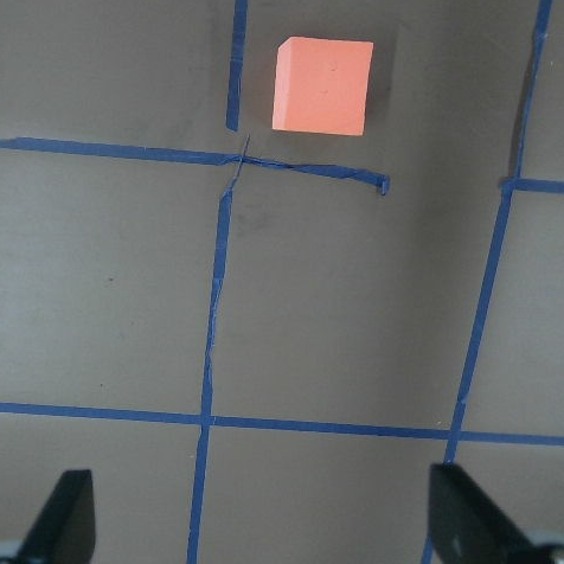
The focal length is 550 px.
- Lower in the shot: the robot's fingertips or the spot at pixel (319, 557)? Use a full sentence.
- In the shot, the spot at pixel (319, 557) appears lower than the robot's fingertips.
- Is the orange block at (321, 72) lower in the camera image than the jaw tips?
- No.
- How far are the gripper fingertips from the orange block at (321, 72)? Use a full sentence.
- The separation between the fingertips and the orange block at (321, 72) measures 30.4 cm.
